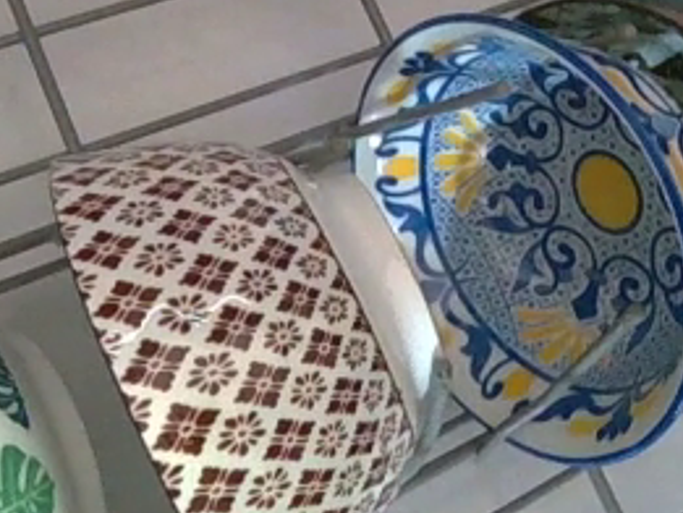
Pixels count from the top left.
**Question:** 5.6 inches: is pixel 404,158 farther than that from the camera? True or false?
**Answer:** true

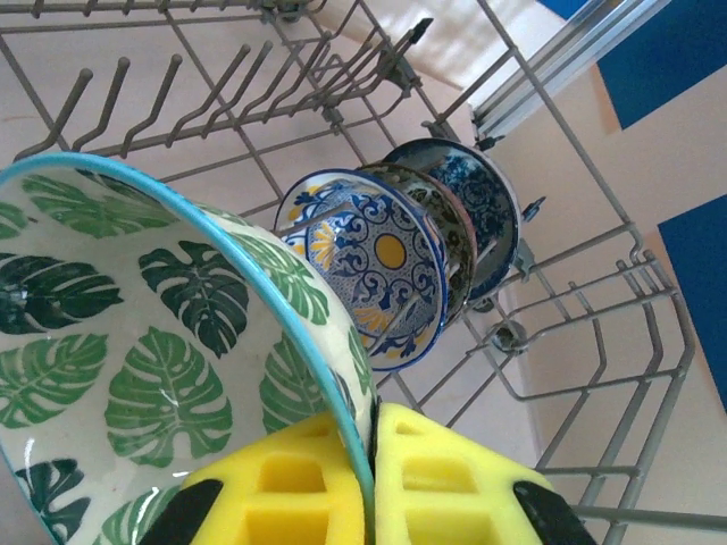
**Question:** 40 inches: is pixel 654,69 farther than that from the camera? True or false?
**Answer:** false

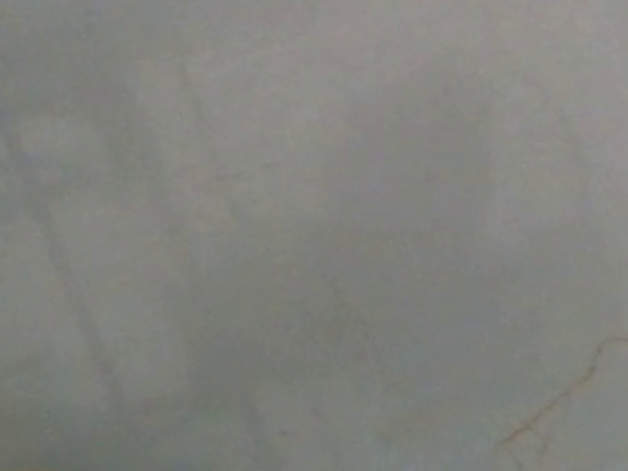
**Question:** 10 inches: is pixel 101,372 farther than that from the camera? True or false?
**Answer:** false

